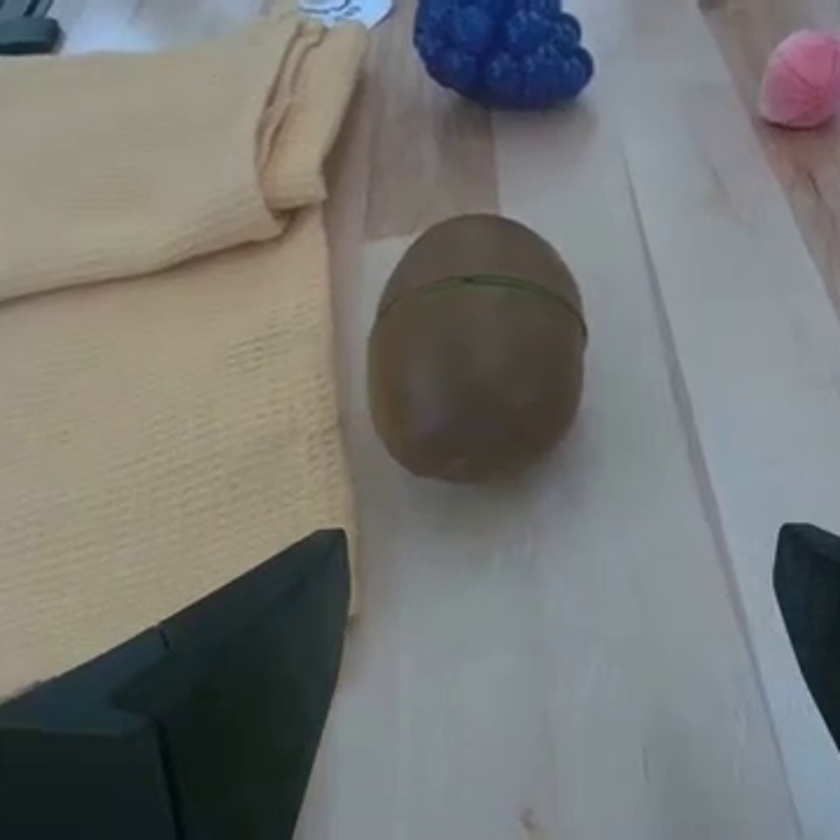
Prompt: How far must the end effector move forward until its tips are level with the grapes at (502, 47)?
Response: 18.6 cm ahead.

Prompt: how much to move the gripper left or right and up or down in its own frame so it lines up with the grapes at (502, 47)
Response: Move the gripper 0.8 cm to the left and 8.5 cm up.

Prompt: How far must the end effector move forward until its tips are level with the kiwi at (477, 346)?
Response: 6.0 cm ahead.

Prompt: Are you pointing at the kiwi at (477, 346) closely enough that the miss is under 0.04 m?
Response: Yes

